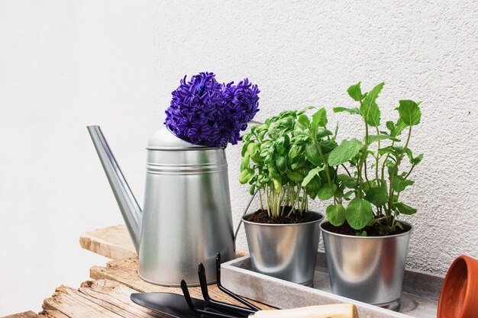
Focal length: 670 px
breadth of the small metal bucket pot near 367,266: 122 mm
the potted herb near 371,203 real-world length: 299 mm
